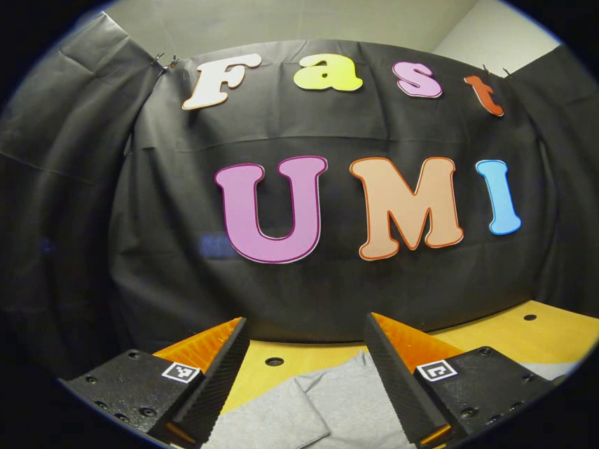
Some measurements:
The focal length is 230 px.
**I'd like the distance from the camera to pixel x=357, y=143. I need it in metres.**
0.587 m

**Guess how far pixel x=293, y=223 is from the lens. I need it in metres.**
0.585 m

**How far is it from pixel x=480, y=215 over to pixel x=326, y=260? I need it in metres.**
0.496 m

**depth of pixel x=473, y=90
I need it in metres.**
0.556 m

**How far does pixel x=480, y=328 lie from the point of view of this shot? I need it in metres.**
0.442 m

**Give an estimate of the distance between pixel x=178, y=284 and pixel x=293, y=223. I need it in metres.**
0.413 m

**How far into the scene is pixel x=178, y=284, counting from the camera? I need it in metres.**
0.592 m

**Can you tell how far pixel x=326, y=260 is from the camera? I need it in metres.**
0.570 m

